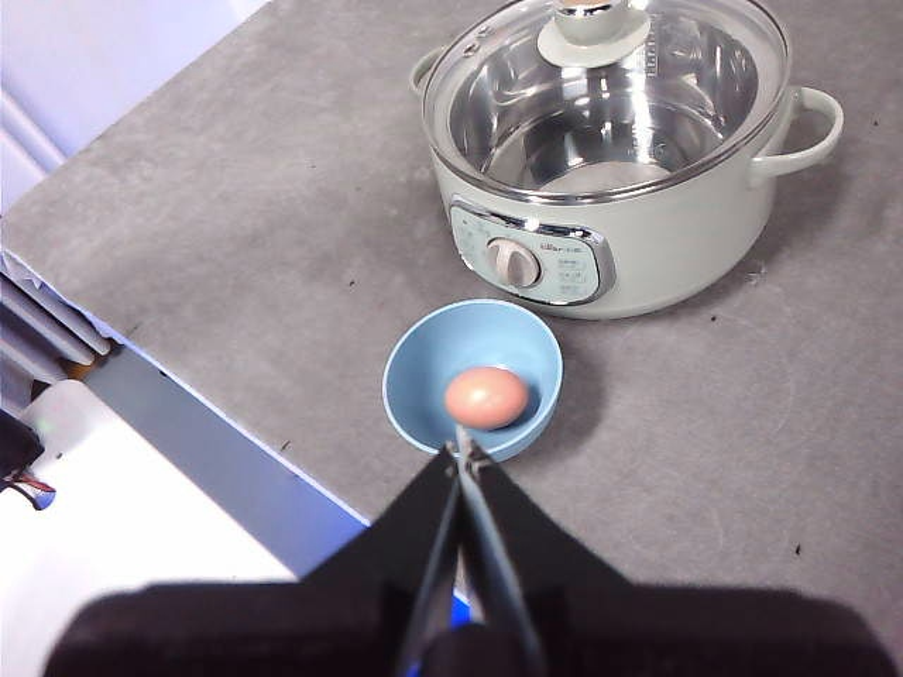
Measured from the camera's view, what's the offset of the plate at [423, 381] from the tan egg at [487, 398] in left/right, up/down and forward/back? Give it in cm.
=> Left 4.4 cm, up 0.9 cm and forward 2.9 cm
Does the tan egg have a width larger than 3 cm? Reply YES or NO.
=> YES
